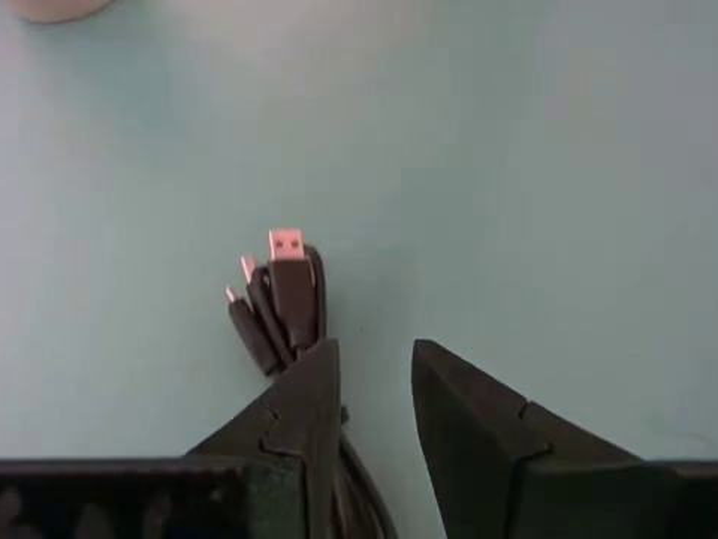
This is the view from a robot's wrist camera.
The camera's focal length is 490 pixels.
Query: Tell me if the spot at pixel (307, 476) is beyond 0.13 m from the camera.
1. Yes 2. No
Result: 2
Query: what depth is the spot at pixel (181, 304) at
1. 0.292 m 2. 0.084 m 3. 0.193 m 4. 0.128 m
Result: 3
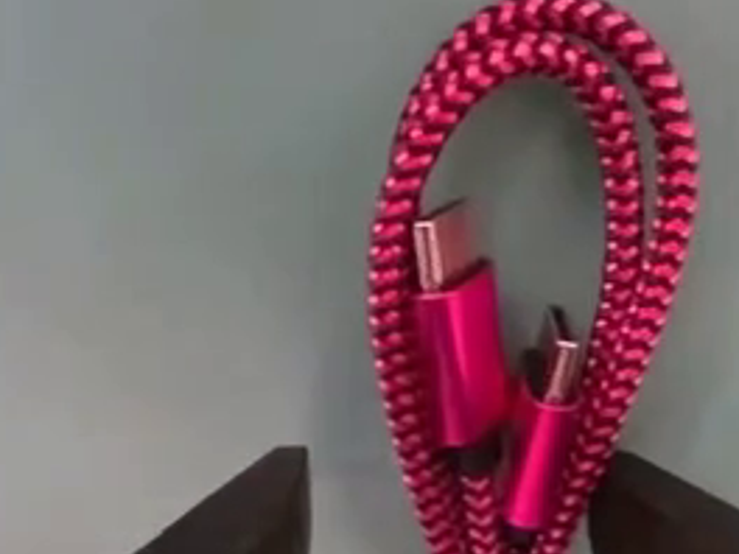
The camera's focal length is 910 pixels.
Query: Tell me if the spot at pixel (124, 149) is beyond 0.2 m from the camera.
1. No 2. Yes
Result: 1
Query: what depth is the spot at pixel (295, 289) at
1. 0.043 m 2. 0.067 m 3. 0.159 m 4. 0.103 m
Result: 4
